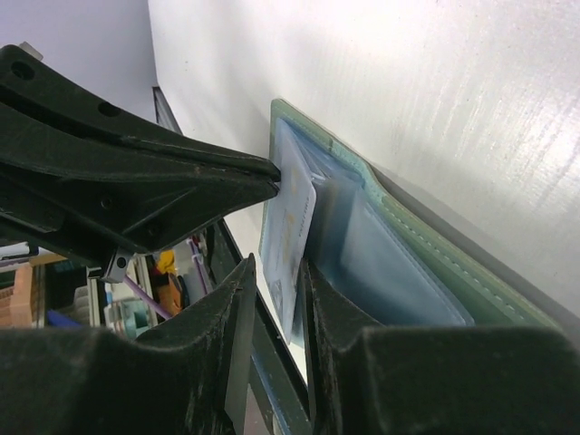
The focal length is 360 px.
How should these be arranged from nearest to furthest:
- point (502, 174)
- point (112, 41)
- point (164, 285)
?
point (502, 174), point (112, 41), point (164, 285)

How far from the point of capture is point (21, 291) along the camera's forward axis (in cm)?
212.9

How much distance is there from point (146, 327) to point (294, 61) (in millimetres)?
2339

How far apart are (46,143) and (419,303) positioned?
147mm

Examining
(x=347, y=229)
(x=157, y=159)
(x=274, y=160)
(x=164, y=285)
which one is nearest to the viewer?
(x=347, y=229)

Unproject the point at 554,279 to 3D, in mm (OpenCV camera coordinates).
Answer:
(56, 13, 75)

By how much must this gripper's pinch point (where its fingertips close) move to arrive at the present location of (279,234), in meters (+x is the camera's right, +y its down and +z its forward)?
(0.000, -0.012, 0.024)

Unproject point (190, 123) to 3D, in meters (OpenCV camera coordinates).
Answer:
(-0.116, -0.109, 0.406)

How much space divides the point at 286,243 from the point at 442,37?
0.102 metres

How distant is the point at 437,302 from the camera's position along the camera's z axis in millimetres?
101

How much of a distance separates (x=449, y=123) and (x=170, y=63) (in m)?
0.445

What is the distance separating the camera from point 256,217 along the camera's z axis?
256mm

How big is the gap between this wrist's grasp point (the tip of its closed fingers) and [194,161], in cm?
6.1

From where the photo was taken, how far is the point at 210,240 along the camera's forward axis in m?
0.416

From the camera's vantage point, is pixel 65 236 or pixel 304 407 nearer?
pixel 65 236

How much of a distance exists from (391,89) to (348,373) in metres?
0.091

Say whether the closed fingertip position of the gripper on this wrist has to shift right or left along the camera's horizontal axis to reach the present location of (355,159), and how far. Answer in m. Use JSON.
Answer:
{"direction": "right", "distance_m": 0.029}

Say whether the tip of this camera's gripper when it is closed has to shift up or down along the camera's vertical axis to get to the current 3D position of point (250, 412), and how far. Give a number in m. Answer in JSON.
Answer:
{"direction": "down", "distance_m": 0.202}

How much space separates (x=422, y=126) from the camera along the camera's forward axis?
0.100 meters

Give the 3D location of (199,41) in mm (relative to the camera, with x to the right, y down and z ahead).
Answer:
(-79, -152, 301)

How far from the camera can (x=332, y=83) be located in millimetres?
136

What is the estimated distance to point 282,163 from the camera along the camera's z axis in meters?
0.168

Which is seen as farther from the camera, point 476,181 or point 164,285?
point 164,285

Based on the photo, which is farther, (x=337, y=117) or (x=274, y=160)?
(x=274, y=160)

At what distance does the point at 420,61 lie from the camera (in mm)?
96

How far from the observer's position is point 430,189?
10.2 centimetres

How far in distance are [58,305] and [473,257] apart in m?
2.902
